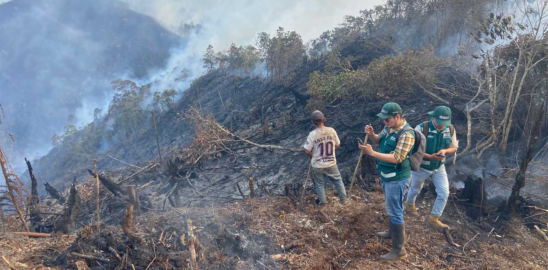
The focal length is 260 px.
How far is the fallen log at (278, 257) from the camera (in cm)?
333.8
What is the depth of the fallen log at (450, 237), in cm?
357.6
